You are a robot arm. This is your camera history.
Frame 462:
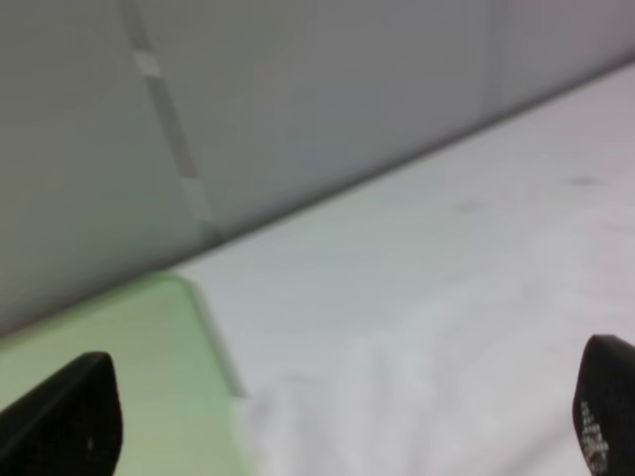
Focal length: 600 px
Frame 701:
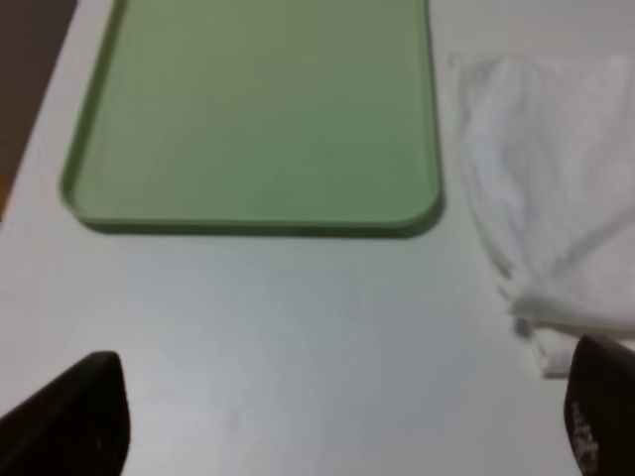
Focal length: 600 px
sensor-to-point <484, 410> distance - 33.1 centimetres
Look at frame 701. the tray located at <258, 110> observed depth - 43.8 centimetres
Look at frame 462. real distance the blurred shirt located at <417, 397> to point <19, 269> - 36.5 centimetres
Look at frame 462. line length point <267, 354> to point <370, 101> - 28.0 centimetres
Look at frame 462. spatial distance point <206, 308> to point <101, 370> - 45.0 centimetres
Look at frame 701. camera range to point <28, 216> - 39.9 centimetres
